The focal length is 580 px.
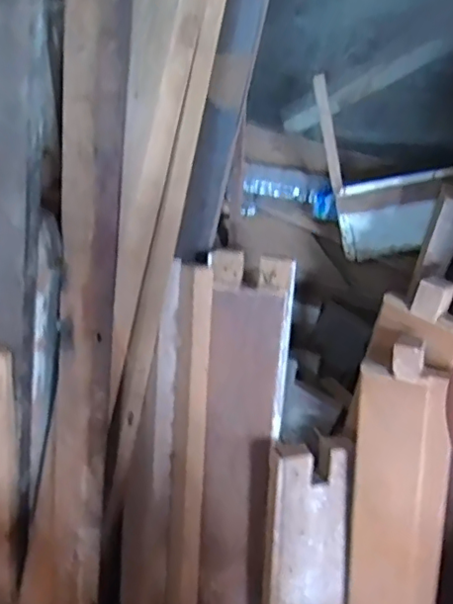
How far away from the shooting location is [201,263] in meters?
0.981

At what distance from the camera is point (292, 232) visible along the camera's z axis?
1168mm

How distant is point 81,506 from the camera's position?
0.986m

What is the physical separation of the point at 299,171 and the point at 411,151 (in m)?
0.288

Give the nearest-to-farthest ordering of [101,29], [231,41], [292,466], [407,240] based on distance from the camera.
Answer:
[101,29] → [231,41] → [292,466] → [407,240]

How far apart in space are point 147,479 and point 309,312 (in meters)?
0.422

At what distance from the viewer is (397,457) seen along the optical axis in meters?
0.907

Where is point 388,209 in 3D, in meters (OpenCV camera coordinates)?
(0.289, -0.166, 1.025)

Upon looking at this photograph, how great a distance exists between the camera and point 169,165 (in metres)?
0.809

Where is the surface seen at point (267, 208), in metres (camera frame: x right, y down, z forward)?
(0.083, -0.190, 1.154)

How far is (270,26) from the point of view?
978 millimetres

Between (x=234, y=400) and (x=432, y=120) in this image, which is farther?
(x=432, y=120)

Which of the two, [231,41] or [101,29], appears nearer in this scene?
[101,29]

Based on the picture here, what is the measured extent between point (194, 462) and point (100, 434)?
18.1 centimetres

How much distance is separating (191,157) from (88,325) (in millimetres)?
299

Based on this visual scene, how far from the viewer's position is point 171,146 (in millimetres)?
795

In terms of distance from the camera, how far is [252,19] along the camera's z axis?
33.25 inches

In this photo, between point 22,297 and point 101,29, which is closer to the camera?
point 101,29

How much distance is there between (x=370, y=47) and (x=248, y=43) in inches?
10.34

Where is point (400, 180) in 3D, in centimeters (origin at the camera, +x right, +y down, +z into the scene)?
(30.5, -21.4, 100.7)

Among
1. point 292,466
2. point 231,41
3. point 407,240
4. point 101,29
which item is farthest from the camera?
point 407,240

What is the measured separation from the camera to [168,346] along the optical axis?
972mm

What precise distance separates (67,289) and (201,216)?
0.243 metres
